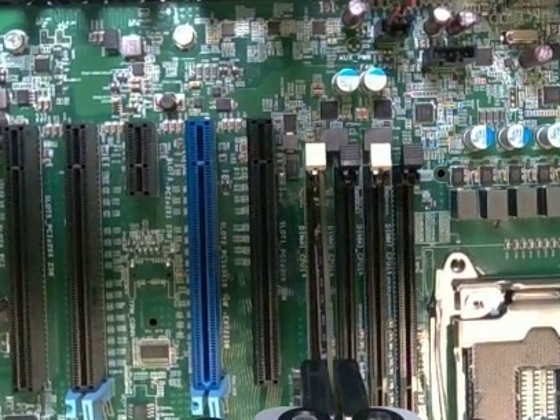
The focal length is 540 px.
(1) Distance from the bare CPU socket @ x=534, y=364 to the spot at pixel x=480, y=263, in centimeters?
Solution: 4
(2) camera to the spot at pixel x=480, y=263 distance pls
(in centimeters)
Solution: 19
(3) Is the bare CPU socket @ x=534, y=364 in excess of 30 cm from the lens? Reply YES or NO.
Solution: NO
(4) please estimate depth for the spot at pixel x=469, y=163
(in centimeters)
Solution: 19
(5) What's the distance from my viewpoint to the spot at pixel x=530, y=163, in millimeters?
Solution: 188
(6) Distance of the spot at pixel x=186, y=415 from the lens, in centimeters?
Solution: 19
